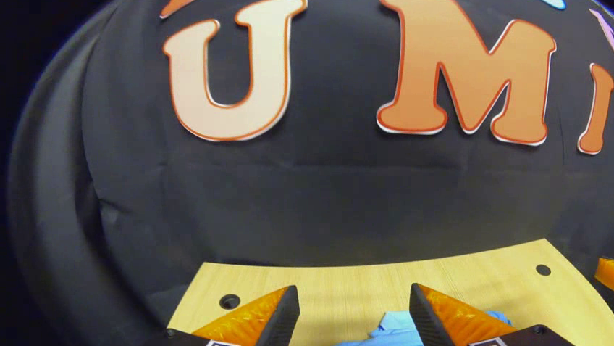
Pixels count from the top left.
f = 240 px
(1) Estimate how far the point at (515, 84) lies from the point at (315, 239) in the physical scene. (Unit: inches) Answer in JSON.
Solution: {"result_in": 23.1}
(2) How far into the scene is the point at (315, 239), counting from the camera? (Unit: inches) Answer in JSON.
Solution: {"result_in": 20.5}
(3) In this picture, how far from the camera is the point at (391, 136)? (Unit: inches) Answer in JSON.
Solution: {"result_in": 15.1}
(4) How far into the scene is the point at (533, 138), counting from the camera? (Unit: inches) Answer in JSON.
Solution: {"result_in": 12.7}
